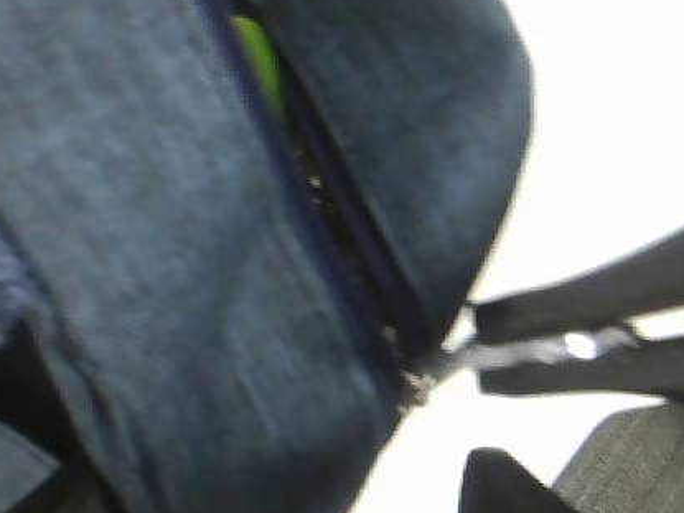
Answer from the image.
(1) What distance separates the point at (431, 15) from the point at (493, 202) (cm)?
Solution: It comes to 3.5 cm.
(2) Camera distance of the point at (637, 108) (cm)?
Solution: Looks like 47.2 cm.
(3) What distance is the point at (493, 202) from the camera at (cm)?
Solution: 14.8 cm or so.
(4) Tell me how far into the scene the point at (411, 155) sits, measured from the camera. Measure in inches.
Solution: Maybe 5.6 in.
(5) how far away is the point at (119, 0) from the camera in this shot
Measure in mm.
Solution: Estimated at 90 mm.
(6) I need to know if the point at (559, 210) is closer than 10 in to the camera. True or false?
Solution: false
